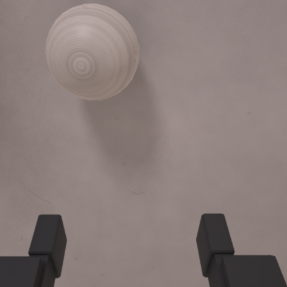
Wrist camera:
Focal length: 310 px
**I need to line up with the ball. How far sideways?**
Left 15 mm.

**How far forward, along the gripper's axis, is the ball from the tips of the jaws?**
48 mm.

